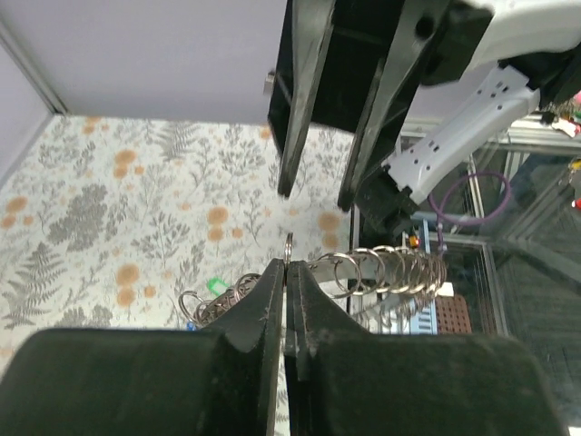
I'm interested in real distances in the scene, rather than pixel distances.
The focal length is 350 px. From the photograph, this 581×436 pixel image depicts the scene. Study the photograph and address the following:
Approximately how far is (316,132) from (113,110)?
507mm

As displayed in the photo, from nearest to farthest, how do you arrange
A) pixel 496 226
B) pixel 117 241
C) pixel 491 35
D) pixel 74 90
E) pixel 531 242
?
pixel 491 35, pixel 117 241, pixel 74 90, pixel 531 242, pixel 496 226

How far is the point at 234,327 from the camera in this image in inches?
3.03

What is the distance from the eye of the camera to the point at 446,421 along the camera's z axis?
2.9 centimetres

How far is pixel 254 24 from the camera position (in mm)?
653

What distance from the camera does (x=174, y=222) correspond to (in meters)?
0.644

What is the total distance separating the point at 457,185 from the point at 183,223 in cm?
53.1

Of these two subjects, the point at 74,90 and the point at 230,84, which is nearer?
the point at 230,84

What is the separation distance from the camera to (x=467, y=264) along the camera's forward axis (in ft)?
3.852

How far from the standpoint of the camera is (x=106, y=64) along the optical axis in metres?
0.751

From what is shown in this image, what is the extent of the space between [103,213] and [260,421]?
698mm

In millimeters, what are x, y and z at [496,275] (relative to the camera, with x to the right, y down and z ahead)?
(662, 172, 1138)

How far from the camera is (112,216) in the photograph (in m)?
0.657

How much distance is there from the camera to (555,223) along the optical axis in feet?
3.137

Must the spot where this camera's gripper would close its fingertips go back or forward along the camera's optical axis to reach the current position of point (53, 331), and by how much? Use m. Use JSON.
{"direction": "back", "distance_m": 0.116}

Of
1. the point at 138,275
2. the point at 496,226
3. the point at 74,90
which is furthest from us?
the point at 496,226

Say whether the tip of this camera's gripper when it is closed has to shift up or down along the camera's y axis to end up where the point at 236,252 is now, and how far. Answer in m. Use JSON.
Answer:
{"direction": "down", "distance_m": 0.032}

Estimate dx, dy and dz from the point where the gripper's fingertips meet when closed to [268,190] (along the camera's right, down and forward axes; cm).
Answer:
(-4.3, -8.1, 52.8)

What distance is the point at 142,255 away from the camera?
0.609m

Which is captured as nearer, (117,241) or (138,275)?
(138,275)

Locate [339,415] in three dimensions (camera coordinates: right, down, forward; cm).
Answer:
(0.4, 1.6, 2.9)

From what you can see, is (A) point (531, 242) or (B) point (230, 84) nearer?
(B) point (230, 84)

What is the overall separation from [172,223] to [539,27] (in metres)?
0.581

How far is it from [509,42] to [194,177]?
0.554m

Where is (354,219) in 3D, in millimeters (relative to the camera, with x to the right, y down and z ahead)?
(109, -6, 623)

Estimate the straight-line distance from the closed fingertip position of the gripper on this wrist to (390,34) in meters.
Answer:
0.117
